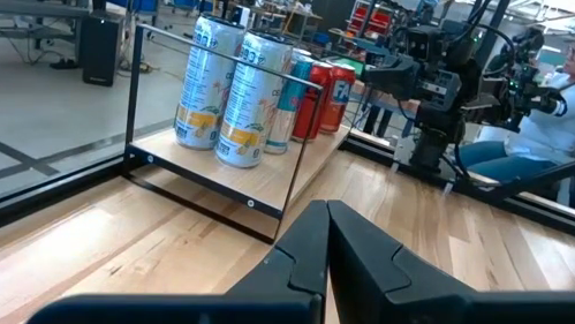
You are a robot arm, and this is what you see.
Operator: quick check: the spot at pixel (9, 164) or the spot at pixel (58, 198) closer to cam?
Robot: spot at pixel (58, 198)
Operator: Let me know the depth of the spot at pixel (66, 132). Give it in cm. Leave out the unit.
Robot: 232.3
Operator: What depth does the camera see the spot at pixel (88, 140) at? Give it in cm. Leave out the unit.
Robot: 230.9
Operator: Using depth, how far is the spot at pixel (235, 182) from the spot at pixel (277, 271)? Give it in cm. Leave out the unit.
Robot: 35.6
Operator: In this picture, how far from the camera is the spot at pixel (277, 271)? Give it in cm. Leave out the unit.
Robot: 6.5
